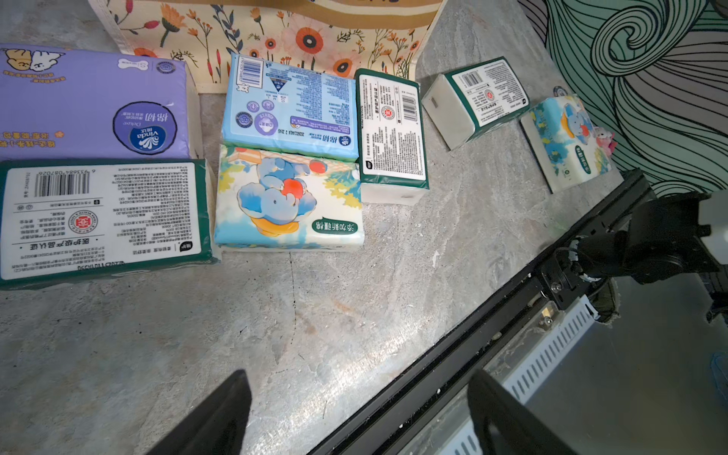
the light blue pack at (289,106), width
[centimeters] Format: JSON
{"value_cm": 13.2}

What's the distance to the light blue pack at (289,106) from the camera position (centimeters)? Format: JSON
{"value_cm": 26.5}

